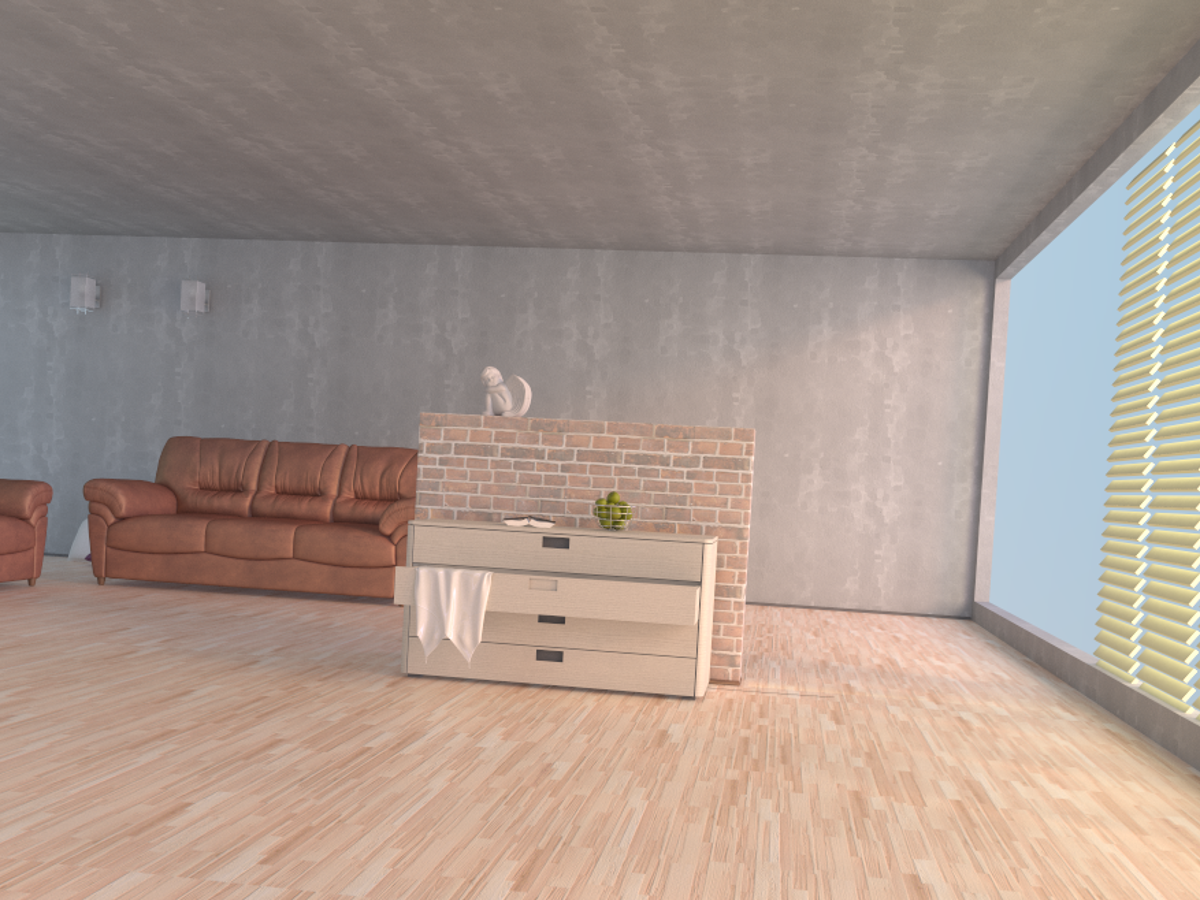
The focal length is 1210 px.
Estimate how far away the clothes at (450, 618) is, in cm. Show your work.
Opposite edges: (469, 569), (469, 666)
Actual span ~ 35.8 cm
Span in the image = 666 - 569 = 97 px
Depth = focal length * actual span / span in the image = 1210 * 35.8 / 97 = 446.6 cm
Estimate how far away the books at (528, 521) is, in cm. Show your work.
Opposite edges: (502, 520), (555, 523)
Actual span ~ 21.1 cm
Span in the image = sqrt((555 - 502)**2 + (523 - 520)**2) = 53 px
Depth = focal length * actual span / span in the image = 1210 * 21.1 / 53 = 481.7 cm
